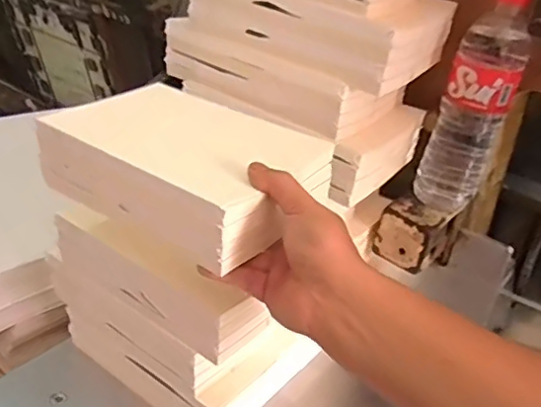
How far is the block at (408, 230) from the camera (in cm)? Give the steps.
Edge pixels: (422, 203), (389, 262)
Physical span ≈ 7.5 cm
Apparent span = √((422 − 389)² + (262 − 203)²) = 68 px
Focal length ≈ 580 px
Distance = focal length × physical span / apparent span = 580 × 7.5 / 68 = 64.0 cm
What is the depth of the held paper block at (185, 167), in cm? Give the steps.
Edge pixels: (65, 110), (321, 197)
Physical span ≈ 23.9 cm
Apparent span = √((321 − 65)² + (197 − 110)²) = 270 px
Distance = focal length × physical span / apparent span = 580 × 23.9 / 270 = 51.3 cm
